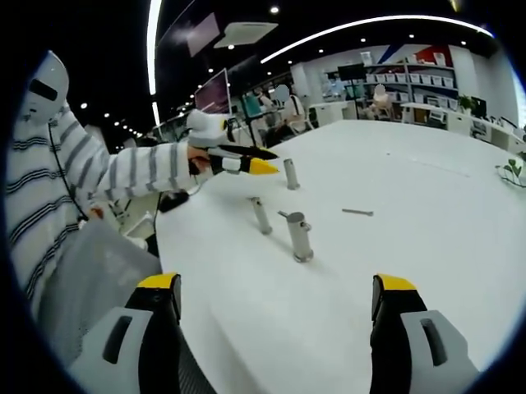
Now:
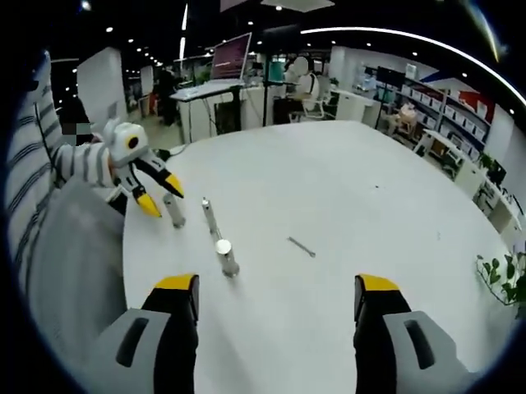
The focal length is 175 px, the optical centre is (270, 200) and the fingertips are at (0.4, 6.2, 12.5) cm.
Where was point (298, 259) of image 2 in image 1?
[359, 221]
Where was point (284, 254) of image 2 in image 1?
[346, 222]
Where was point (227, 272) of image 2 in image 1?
[300, 257]
